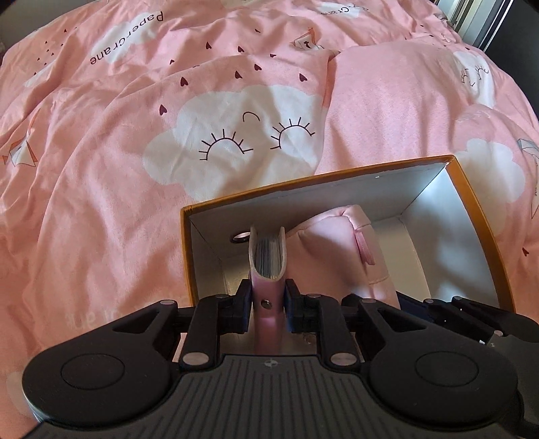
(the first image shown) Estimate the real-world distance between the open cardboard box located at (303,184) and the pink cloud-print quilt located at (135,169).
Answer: approximately 19 centimeters
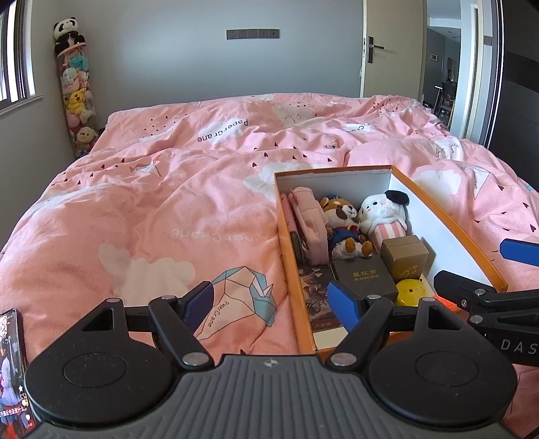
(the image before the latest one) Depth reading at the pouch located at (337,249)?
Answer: approximately 16 centimeters
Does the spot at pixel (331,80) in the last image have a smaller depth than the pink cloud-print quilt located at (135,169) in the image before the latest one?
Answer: no
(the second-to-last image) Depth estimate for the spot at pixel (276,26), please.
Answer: approximately 37 centimeters
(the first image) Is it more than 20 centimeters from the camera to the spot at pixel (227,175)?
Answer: yes
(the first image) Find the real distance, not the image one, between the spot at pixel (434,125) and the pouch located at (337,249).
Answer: approximately 23 centimeters
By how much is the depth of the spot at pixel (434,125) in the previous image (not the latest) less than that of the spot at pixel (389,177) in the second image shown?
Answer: 17 centimeters
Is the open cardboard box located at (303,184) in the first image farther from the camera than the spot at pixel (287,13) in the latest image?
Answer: no
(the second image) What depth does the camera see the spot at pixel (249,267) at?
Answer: approximately 37 centimeters
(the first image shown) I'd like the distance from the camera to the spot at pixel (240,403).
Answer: approximately 5 centimeters
